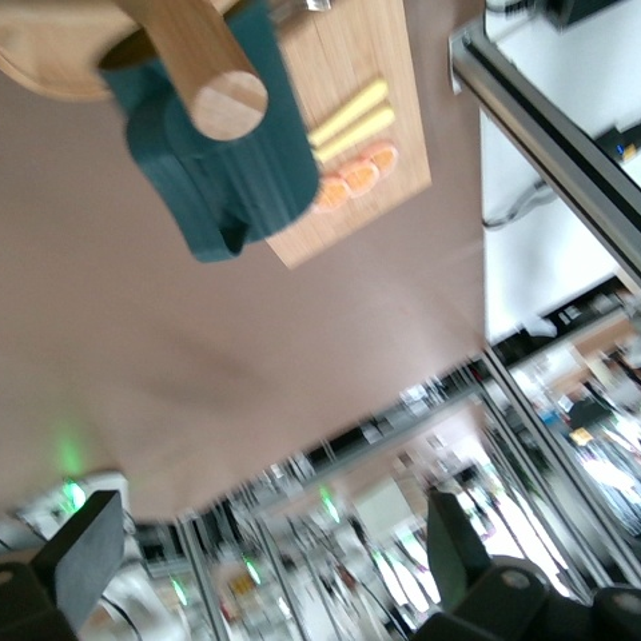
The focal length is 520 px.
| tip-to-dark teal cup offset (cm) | 2 left, 11 up, 5 forward |
